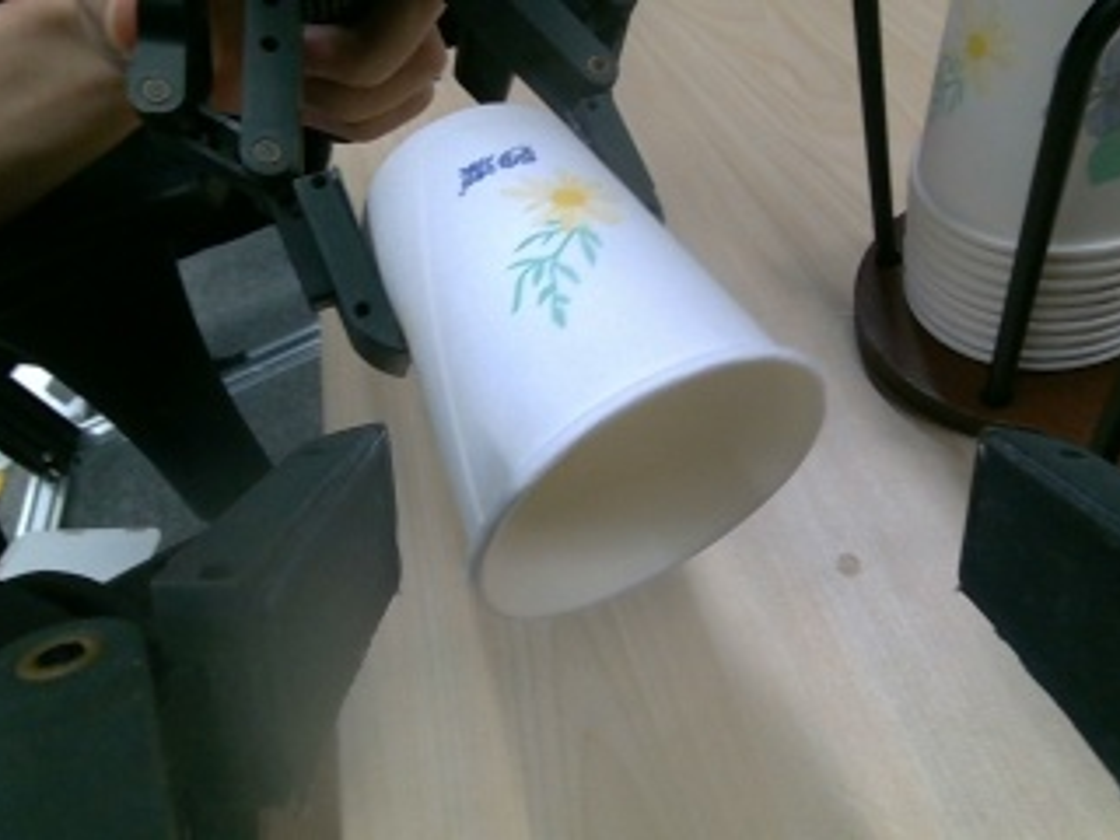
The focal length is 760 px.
The distance between the lens and the paper cup seen at column 624, row 411 is 0.10 metres.
Measured across, the paper cup seen at column 624, row 411 comes to 0.05 metres.
The overall length of the paper cup seen at column 624, row 411 works out to 0.09 metres.
